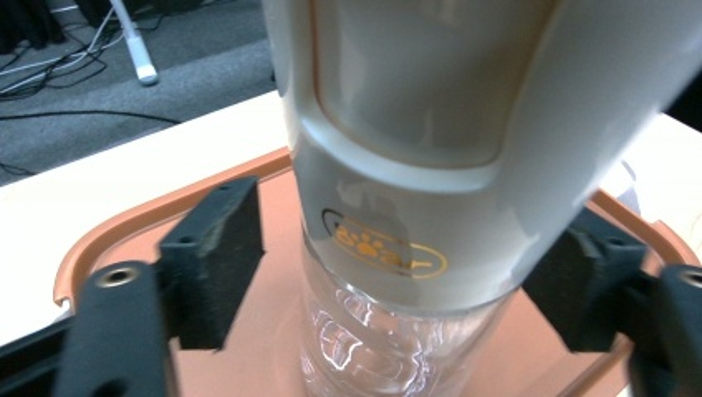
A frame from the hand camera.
- What's the depth to the surface at 247,316, in cm? Digits only.
= 15.4
- Roughly how far is the surface at 625,182 from the surface at 216,108 in the actual scene, in cm? Digits only.
= 139.4
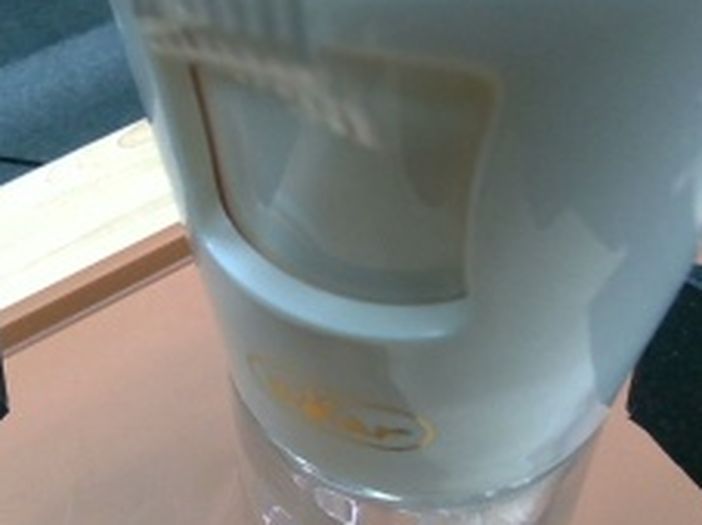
- What's the depth to the surface at 17,288, in cm? Digits only.
= 32.1
- Roughly how far is the surface at 72,4 from the surface at 17,288 in the actual scene, in cm? Digits only.
= 165.4
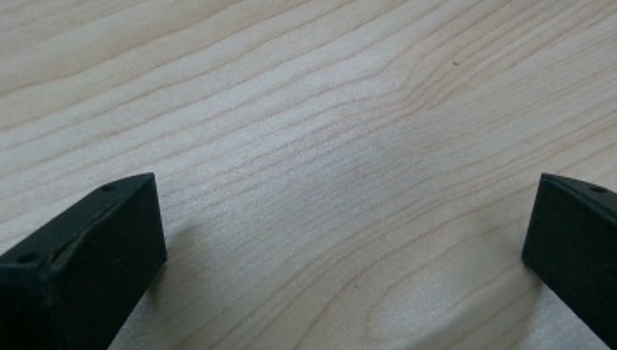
- What's the depth to the surface at 107,131, in cm? Digits only.
= 11.1
- Roughly how far is the surface at 361,233 from the surface at 457,180 in the actual scene, in cm? Digits only.
= 3.1
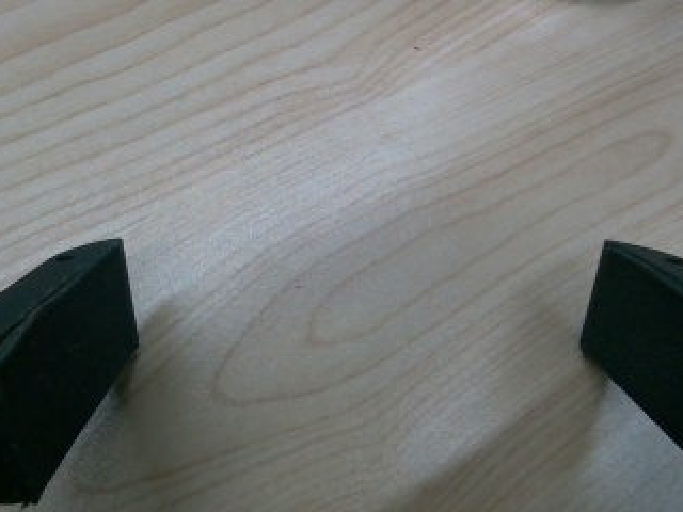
- What's the depth to the surface at 7,154, in cm? Digits only.
= 11.1
- Roughly how far is the surface at 165,466 from the surface at 308,120 in the actual scene, in cm? Digits only.
= 8.5
